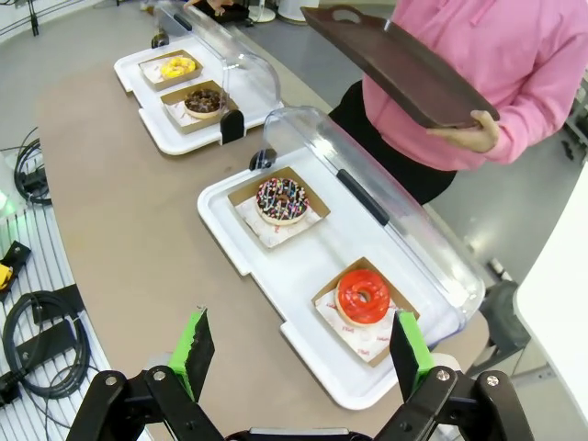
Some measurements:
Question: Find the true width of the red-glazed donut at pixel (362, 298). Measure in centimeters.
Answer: 8.8 centimeters

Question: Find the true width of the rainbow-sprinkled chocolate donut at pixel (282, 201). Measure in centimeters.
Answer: 9.3 centimeters

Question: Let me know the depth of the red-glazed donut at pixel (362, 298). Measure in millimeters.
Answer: 527 millimeters

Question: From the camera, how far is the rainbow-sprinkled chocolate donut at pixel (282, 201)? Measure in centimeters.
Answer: 58.7 centimeters

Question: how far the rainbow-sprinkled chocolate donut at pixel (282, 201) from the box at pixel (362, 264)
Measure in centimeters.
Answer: 17.7 centimeters

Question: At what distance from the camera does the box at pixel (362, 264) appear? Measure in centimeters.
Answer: 55.5 centimeters

